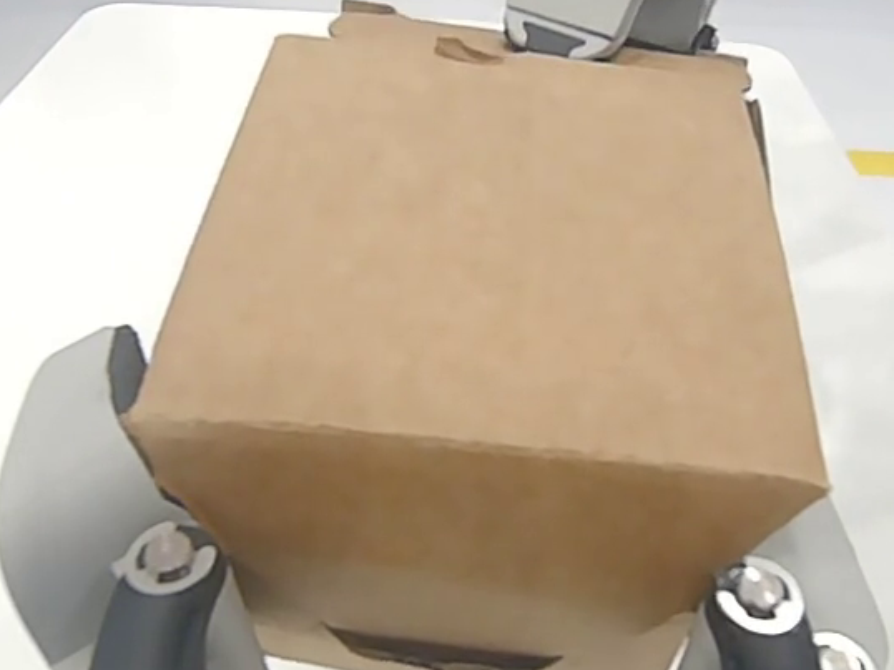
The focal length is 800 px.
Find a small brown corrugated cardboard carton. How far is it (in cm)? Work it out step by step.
Location: (481, 379)
Endpoints: (169, 311), (812, 403)
Apparent span = √((812 - 169)² + (403 - 311)²) = 650 px
Real span ≈ 7.5 cm
Depth = focal length · real span / apparent span = 800 · 7.5 / 650 = 9.2 cm
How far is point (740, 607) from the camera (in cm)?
9.0
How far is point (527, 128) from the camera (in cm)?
11.1
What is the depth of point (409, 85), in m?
0.114
